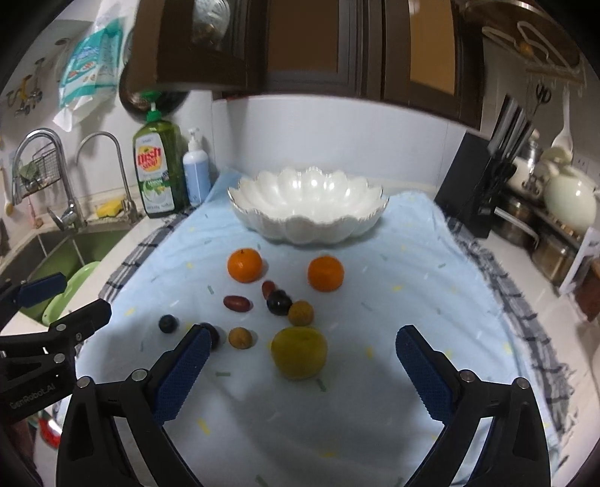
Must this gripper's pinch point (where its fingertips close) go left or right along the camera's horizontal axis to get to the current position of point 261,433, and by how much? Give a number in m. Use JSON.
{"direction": "left", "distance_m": 0.034}

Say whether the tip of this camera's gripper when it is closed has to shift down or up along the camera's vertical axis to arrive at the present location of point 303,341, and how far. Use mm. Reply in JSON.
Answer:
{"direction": "down", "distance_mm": 30}

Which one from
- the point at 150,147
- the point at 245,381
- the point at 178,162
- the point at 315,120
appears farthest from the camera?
the point at 315,120

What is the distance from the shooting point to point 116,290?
0.836ft

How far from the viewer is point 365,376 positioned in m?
0.185

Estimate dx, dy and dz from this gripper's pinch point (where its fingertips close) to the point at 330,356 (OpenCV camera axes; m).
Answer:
(0.024, 0.057, 0.076)

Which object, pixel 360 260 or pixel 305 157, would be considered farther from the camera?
pixel 305 157

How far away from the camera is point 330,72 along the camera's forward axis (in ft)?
1.630

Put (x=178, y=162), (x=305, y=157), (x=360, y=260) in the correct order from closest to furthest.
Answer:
(x=360, y=260), (x=178, y=162), (x=305, y=157)

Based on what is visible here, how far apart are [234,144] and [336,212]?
0.288 meters

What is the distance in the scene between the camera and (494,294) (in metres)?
0.272

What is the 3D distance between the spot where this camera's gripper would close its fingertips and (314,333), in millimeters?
60

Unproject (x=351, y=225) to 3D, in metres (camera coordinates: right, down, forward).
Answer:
(0.065, -0.043, 0.307)

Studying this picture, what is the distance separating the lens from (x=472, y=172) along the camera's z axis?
0.368 meters

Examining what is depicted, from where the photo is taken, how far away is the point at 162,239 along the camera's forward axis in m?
0.367

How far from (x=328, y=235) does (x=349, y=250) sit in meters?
0.057

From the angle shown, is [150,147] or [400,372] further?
[150,147]

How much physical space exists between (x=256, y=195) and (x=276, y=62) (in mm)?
422

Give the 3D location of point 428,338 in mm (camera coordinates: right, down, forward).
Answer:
(138, 89, 218)

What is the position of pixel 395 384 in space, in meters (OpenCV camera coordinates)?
(0.083, 0.115, 0.174)

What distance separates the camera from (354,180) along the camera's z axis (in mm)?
471

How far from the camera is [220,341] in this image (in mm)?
214

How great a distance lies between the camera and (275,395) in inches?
6.69

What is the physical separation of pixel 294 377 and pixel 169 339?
13.9cm

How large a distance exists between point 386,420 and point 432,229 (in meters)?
0.401

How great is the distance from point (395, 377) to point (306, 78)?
698 mm
